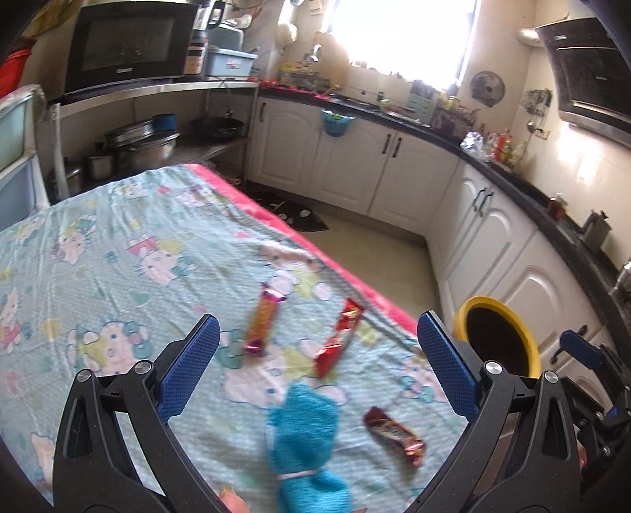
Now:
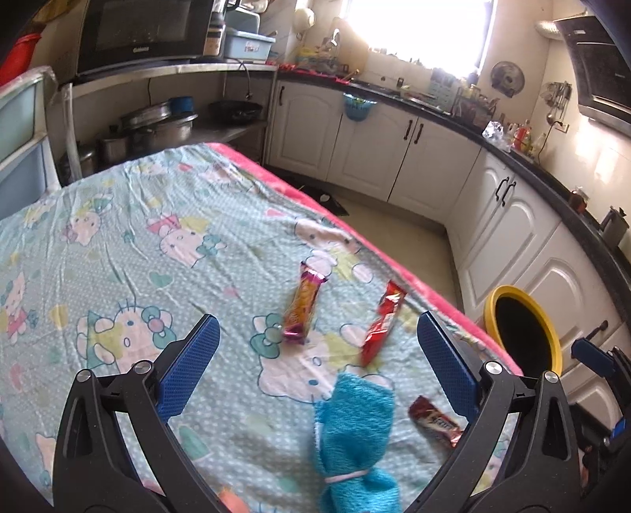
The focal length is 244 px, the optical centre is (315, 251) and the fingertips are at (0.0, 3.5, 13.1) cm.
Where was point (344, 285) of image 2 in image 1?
[304, 303]
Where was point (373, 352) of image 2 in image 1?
[328, 364]
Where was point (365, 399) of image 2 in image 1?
[309, 406]
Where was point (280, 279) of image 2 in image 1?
[244, 298]
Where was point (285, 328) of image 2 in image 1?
[247, 342]
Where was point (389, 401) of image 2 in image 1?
[331, 409]
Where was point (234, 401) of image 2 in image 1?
[201, 405]
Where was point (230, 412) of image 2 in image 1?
[197, 415]
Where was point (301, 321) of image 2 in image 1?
[260, 336]
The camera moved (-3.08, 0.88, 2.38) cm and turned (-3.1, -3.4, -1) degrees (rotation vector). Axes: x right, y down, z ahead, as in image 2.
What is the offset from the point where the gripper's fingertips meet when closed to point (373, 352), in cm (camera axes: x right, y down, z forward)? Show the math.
Match in image 1: (328, 364)
Lens distortion: too large to triangulate
Depth ≈ 21.6 cm
Right of the camera ≈ 5.6 cm
Down from the camera ≈ 9.7 cm
Offset = (right, down, depth) - fingertips = (5.6, 9.7, 21.6) - (0.0, 3.5, 13.1) = (5.6, 6.2, 8.5) cm
Between the fingers? no
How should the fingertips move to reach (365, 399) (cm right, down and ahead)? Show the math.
Match in image 1: (309, 406)
Lens distortion: too large to triangulate
Depth ≈ 13.9 cm
Right of the camera ≈ 3.4 cm
Down from the camera ≈ 10.0 cm
Offset = (right, down, depth) - fingertips = (3.4, 10.0, 13.9) - (0.0, 3.5, 13.1) = (3.4, 6.5, 0.8) cm
Between the fingers? no
